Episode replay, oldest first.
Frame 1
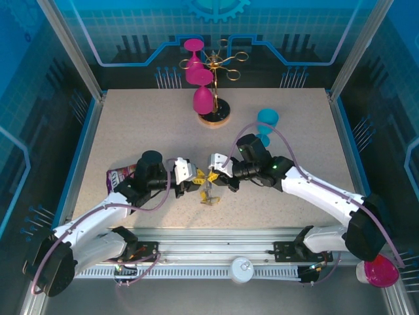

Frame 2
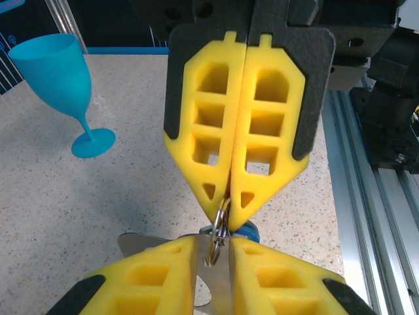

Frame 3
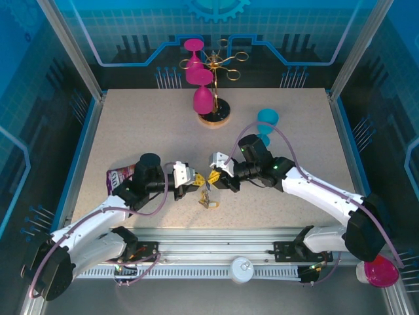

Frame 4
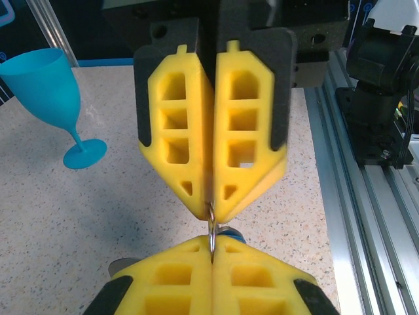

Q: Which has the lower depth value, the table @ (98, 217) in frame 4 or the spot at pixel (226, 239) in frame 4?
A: The spot at pixel (226, 239) in frame 4
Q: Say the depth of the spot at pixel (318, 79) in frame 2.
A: Approx. 3.0 inches
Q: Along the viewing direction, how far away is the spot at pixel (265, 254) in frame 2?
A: Approx. 3.0 inches
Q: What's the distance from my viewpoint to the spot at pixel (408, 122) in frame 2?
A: Approx. 14.7 inches
